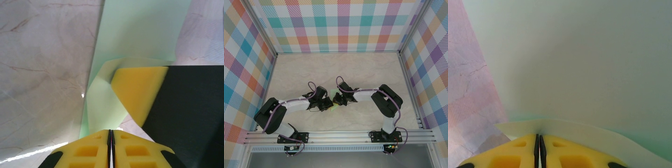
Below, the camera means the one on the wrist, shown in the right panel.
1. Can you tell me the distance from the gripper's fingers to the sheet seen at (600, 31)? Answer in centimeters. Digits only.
6.4
